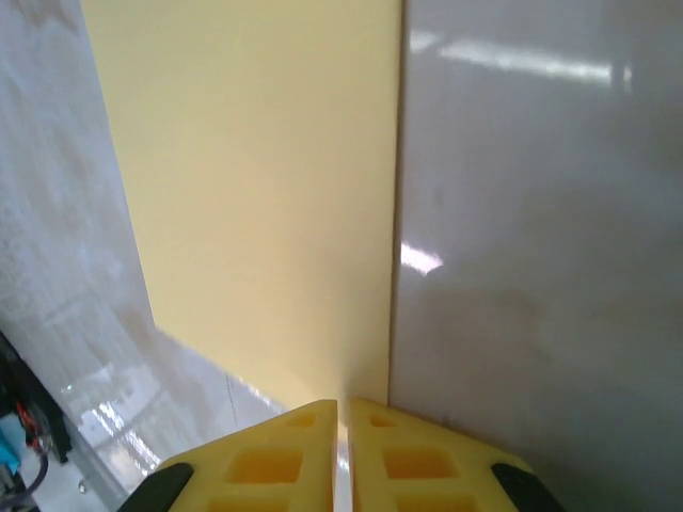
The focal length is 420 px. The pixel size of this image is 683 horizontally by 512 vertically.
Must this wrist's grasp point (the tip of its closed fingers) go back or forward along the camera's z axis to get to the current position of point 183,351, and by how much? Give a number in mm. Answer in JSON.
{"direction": "forward", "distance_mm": 44}

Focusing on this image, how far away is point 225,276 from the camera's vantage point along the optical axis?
10.6cm

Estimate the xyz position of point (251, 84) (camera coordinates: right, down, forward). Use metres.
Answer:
(-0.017, -0.033, 0.078)

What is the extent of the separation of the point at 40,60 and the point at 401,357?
0.486 feet

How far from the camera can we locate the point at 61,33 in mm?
119

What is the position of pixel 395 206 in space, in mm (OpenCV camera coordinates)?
(9, -9, 67)

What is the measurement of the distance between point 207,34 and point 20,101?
0.403 ft

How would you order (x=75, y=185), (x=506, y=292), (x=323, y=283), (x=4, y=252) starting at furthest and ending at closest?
1. (x=4, y=252)
2. (x=75, y=185)
3. (x=323, y=283)
4. (x=506, y=292)

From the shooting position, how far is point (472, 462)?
63 millimetres

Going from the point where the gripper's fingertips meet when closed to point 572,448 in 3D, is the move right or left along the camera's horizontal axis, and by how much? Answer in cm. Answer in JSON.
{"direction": "right", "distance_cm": 3.3}

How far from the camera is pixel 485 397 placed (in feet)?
0.22

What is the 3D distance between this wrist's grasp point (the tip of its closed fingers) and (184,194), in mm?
67

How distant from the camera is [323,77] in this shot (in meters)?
0.07

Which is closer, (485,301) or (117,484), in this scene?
(485,301)

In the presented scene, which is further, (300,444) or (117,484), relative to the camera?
(117,484)

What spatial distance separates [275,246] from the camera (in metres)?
0.09

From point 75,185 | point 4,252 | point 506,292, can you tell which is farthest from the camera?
point 4,252

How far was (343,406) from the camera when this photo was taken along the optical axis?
9.2 cm

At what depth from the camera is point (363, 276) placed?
76 mm

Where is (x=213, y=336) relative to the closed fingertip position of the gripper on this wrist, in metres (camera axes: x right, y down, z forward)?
(-0.037, -0.014, 0.027)

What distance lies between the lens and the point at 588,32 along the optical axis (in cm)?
4.4

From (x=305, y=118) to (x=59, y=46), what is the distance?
100mm

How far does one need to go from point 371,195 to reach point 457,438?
0.04 meters

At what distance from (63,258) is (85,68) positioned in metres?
0.10

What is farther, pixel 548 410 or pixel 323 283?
pixel 323 283

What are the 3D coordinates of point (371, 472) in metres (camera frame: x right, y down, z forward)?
(0.004, 0.031, 0.061)

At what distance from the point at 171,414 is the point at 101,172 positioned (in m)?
0.09
